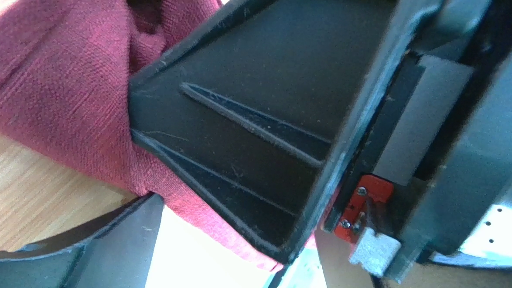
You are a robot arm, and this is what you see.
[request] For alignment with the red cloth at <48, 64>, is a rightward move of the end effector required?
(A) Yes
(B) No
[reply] B
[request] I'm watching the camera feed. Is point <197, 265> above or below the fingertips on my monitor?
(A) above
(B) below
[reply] B
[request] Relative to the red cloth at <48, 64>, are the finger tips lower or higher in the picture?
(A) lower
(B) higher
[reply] A
